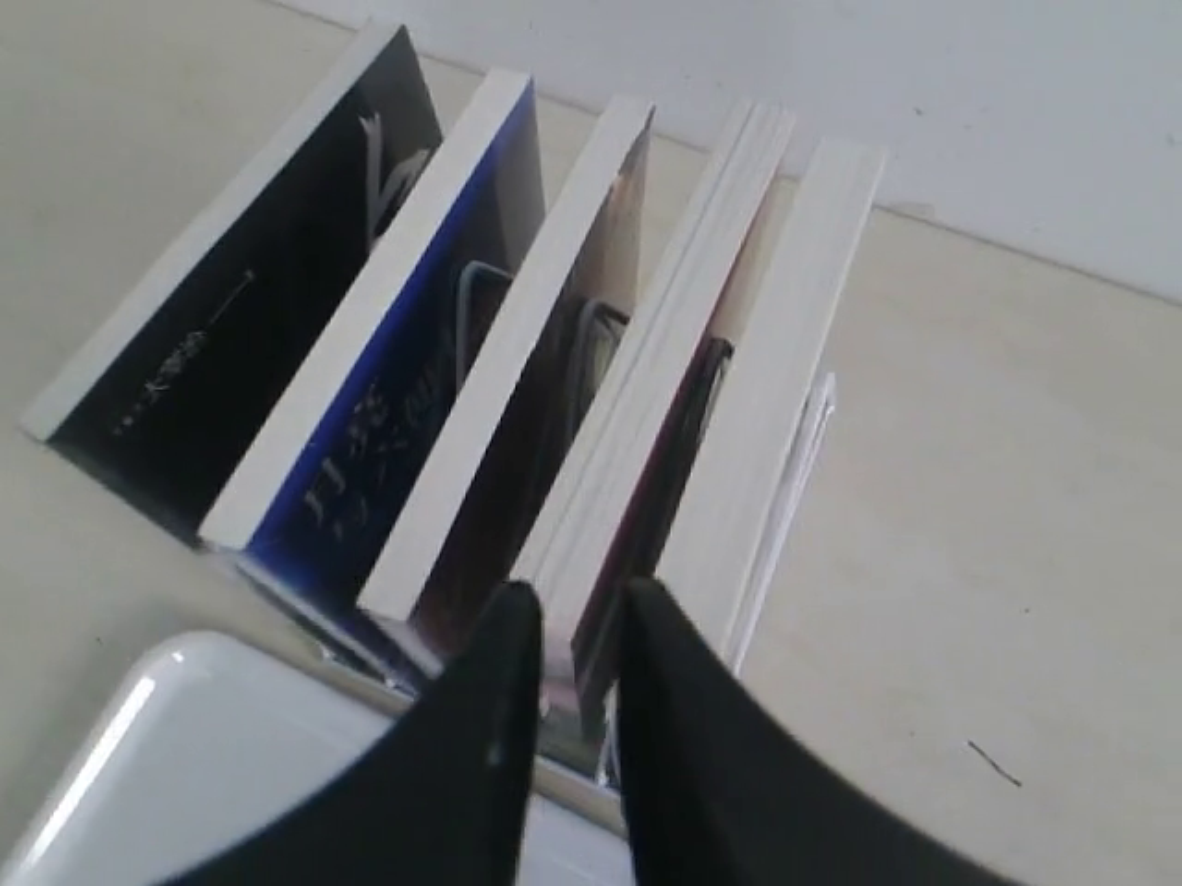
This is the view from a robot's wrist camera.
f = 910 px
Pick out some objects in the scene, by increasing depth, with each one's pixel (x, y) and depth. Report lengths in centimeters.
white book: [723, 547], 17.5 cm
white book: [566, 554], 17.7 cm
white book: [309, 510], 20.4 cm
white book: [586, 246], 21.9 cm
white book: [161, 403], 23.2 cm

